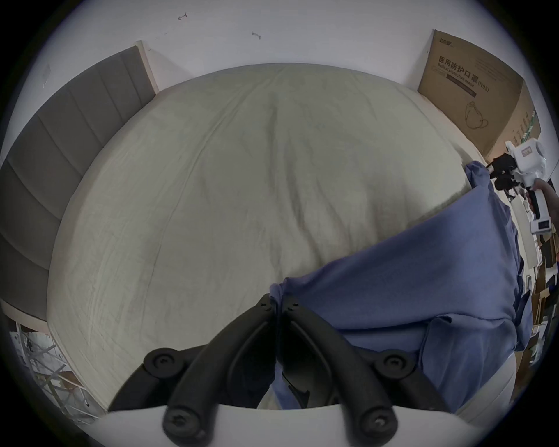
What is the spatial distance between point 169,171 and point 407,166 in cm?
33.7

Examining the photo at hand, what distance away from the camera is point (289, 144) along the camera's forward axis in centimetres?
19.7

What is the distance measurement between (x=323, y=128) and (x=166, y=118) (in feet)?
1.233

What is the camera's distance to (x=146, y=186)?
0.184 meters

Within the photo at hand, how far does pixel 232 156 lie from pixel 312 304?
0.188 m

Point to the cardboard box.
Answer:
[471, 90]

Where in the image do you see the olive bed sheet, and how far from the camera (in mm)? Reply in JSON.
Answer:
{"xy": [236, 188], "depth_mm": 168}

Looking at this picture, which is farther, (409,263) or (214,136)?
(214,136)

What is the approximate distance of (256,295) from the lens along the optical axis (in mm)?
121

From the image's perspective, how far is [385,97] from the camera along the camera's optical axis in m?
0.323

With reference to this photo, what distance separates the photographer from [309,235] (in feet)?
0.463

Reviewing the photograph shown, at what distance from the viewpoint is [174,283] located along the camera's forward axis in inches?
4.95

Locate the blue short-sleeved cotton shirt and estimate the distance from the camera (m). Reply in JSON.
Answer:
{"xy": [408, 289], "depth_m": 0.123}

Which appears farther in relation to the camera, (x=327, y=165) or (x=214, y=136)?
(x=214, y=136)

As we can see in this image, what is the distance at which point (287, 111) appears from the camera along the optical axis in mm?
243

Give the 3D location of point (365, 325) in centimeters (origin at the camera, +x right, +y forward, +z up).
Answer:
(7.7, 11.7, -9.1)

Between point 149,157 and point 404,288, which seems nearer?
point 404,288

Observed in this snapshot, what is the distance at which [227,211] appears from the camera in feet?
0.512

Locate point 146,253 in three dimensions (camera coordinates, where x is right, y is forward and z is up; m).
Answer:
(-0.145, 0.140, -0.032)

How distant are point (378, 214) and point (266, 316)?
138 mm
